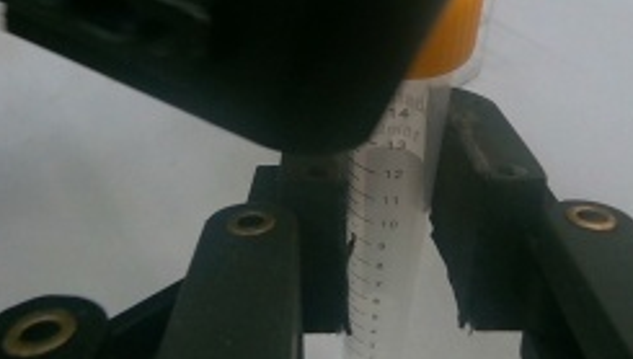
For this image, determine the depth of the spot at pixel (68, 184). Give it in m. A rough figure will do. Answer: About 0.24 m.
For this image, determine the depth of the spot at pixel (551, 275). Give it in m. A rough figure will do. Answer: About 0.07 m.
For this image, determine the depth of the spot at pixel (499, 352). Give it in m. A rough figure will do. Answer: About 0.18 m.
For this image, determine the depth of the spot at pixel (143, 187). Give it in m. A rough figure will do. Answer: About 0.23 m.
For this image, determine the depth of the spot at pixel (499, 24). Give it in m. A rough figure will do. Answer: About 0.30 m.
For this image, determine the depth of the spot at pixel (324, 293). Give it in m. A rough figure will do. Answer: About 0.08 m.
